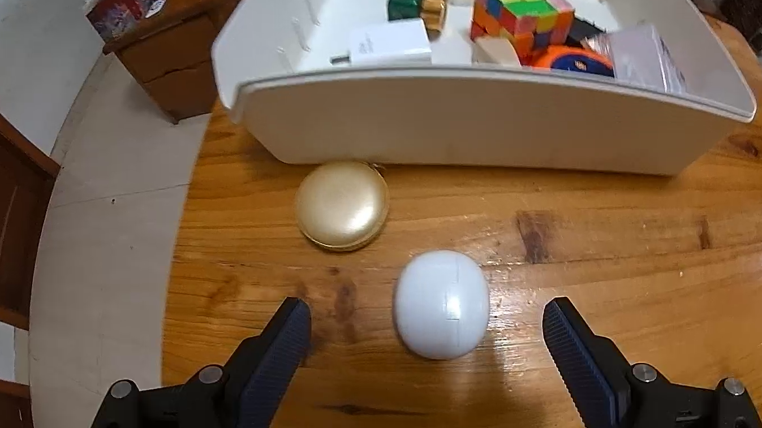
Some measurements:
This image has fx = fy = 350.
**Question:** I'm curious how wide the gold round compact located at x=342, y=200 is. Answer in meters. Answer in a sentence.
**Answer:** For the gold round compact located at x=342, y=200, the width is 0.052m.

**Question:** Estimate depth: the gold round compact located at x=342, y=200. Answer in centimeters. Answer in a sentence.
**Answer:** Along the camera's viewing axis, the gold round compact located at x=342, y=200 is 18.3cm out.

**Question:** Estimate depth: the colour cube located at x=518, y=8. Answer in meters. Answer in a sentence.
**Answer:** The colour cube located at x=518, y=8 lies at roughly 0.193m from the camera.

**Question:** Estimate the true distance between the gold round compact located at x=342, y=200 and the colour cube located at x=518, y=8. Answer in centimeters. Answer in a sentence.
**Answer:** The gold round compact located at x=342, y=200 and the colour cube located at x=518, y=8 sit about 16.4cm from each other.

